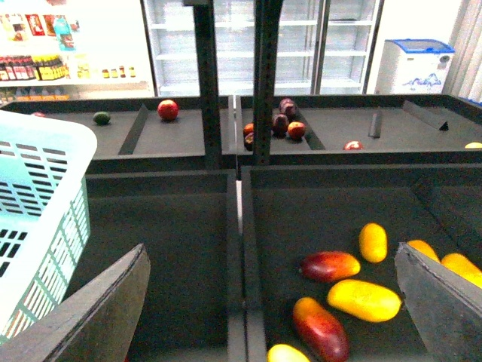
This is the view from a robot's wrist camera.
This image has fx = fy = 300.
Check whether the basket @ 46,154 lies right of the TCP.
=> no
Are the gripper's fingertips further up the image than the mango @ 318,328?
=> Yes.
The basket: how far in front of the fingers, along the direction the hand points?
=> Around 264 millimetres forward.
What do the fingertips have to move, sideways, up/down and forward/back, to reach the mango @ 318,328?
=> You'd move 114 millimetres to the right, 366 millimetres down and 221 millimetres forward.
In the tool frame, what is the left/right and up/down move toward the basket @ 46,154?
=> Aligning the claw with the basket @ 46,154 in the tool frame takes 253 millimetres to the left and 83 millimetres down.
